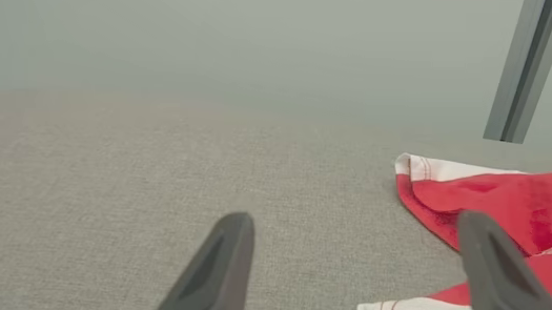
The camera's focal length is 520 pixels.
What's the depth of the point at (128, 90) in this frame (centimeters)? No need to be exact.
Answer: 83 cm
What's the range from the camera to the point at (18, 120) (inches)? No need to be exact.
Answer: 18 in
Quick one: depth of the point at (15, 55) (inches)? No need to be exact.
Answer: 33 in
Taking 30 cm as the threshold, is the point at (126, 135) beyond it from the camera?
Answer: yes
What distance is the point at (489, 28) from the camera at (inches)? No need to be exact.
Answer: 28 in
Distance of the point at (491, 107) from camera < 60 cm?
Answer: no
